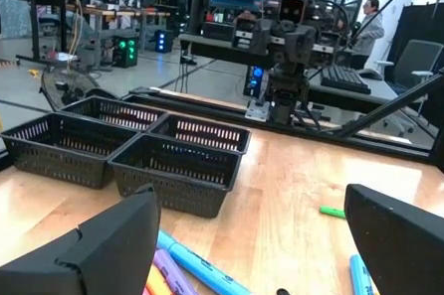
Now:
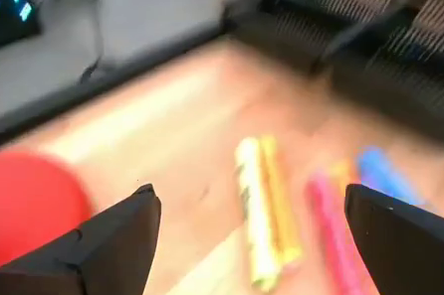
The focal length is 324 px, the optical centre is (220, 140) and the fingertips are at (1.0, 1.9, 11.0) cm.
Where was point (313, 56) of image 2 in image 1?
[99, 164]
